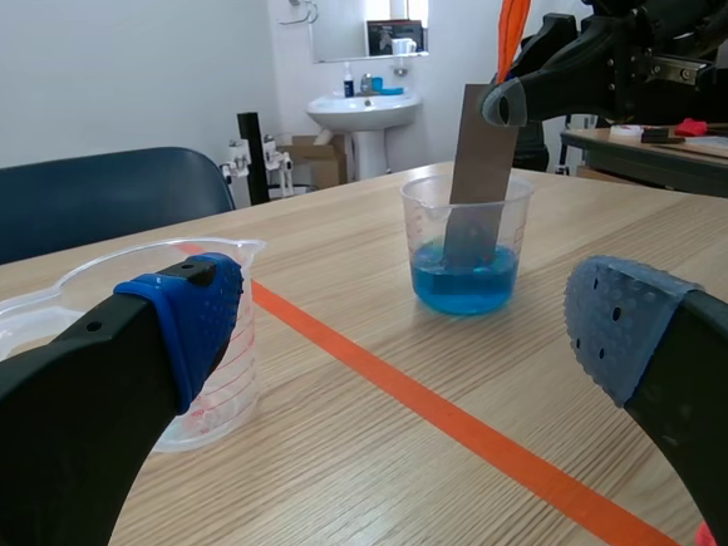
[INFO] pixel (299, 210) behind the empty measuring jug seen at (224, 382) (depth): 42.3 cm.
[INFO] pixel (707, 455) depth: 8.1 cm.
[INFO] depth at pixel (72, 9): 197.9 cm.
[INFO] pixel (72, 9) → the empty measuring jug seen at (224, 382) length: 235.0 cm.
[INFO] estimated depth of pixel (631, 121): 31.8 cm.
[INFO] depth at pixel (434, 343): 32.9 cm.
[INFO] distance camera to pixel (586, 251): 47.1 cm.
